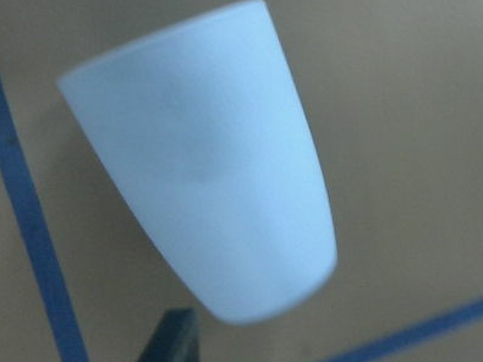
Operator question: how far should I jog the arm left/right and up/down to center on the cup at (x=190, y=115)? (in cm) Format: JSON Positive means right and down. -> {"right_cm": -5.7, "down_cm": -5.4}
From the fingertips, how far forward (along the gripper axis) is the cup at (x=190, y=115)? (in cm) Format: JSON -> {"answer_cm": 3.6}
